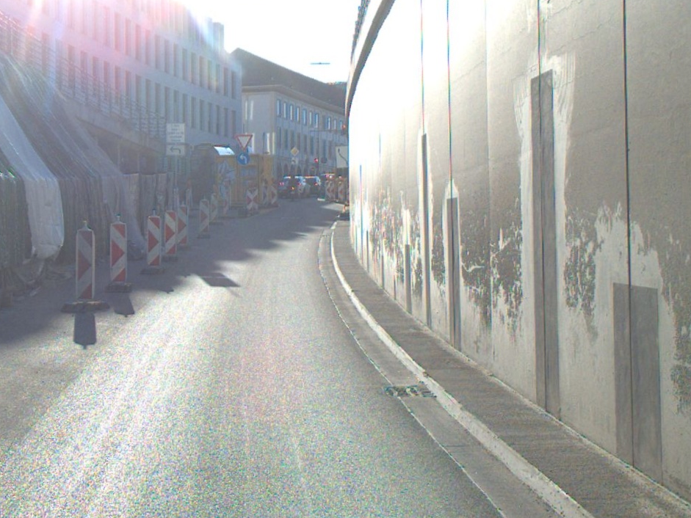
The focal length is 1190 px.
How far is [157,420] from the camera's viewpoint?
9077 millimetres

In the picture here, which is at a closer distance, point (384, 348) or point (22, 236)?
point (384, 348)

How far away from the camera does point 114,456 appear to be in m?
7.78

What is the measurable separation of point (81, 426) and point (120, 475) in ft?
5.22

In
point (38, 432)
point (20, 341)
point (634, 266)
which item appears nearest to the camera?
point (634, 266)

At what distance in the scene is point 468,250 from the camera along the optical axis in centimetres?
1252

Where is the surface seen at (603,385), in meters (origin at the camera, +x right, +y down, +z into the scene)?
(1.67, 0.79, 7.97)

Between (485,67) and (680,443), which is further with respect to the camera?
(485,67)

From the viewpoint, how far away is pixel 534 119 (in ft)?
31.5

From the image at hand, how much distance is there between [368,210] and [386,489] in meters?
18.5

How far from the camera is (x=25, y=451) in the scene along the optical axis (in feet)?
25.5

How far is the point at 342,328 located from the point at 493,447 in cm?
792

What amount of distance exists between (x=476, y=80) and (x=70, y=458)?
5.91m

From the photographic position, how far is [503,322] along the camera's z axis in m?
10.9

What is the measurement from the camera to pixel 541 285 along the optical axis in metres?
9.52

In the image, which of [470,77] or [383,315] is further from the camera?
[383,315]

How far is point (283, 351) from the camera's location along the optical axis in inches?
532

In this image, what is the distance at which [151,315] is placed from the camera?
17.1 meters

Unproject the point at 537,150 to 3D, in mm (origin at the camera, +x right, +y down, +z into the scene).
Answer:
(1493, -808, 9469)

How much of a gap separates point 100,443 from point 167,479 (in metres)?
1.35

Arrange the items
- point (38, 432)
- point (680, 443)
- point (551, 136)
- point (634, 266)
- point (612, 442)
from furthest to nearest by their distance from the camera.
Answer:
point (551, 136) → point (38, 432) → point (612, 442) → point (634, 266) → point (680, 443)

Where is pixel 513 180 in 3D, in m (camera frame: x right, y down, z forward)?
(1.42, -0.64, 10.28)

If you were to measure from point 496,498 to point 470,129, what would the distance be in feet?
19.4
